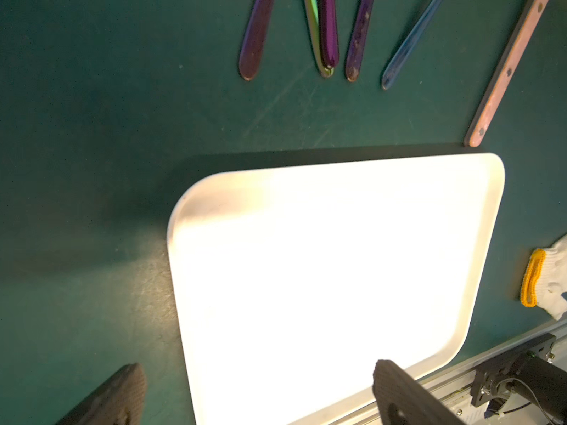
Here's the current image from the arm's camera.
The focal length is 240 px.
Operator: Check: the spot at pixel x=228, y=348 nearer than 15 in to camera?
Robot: yes
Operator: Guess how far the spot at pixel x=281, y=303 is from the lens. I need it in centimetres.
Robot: 18.5 cm
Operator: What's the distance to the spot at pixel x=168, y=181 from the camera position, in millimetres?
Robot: 130 mm
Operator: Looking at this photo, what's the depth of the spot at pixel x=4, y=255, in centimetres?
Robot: 10.4 cm
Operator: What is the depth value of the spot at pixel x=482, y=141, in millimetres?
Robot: 246 mm
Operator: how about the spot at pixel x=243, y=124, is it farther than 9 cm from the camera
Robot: yes
